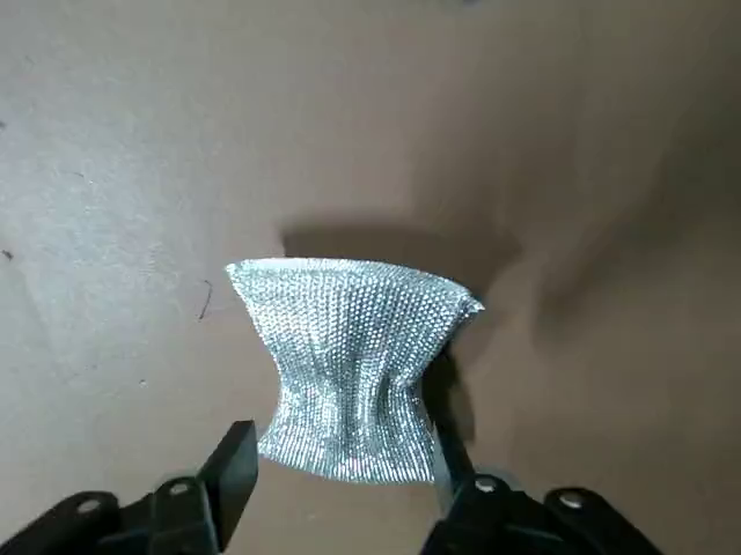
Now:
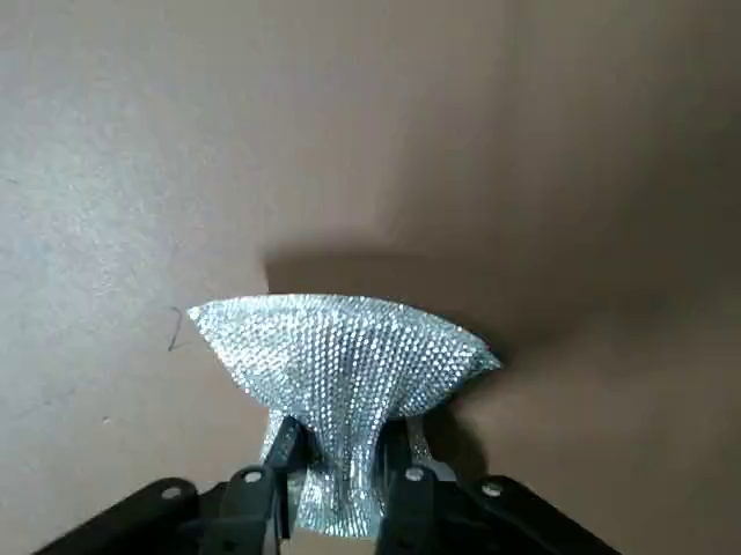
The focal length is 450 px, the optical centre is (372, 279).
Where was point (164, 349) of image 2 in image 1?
[195, 318]
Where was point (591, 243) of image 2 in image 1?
[548, 219]
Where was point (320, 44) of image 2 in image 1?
[325, 61]
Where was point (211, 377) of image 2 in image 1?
[234, 341]
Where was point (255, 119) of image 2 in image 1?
[274, 121]
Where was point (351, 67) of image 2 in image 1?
[350, 79]
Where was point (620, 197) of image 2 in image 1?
[569, 180]
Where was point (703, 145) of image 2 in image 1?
[631, 137]
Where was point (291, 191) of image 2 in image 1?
[302, 179]
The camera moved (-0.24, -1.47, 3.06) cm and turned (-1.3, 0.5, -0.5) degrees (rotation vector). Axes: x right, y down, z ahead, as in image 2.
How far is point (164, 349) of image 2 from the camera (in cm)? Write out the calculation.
Match in image 1: (195, 318)
Lens distortion: small
Corrected for the turn = (195, 318) rotated by (1.3, -0.5, 0.5) degrees = (190, 306)
Parallax in y = 306 - 349 = -43 px
Pixels from centre = 306 - 279 = 27 px
Depth = (focal length * move down - pixels from centre * move ahead) / parallax = (450 * (-1.47) - 27 * 3.06) / (-43) = (-661.5 - 82.62) / (-43) = -744.12 / (-43) = 17.3 cm
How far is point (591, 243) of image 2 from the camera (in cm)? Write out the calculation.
Match in image 1: (548, 219)
Lens distortion: small
Corrected for the turn = (548, 219) rotated by (1.3, -0.5, 0.5) degrees = (545, 210)
Parallax in x = 545 - 591 = -46 px
Pixels from centre = 545 - 372 = 173 px
Depth = (focal length * move right - pixels from centre * move ahead) / parallax = (450 * (-0.24) - 173 * 3.06) / (-46) = (-108 - 529.38) / (-46) = -637.38 / (-46) = 13.9 cm
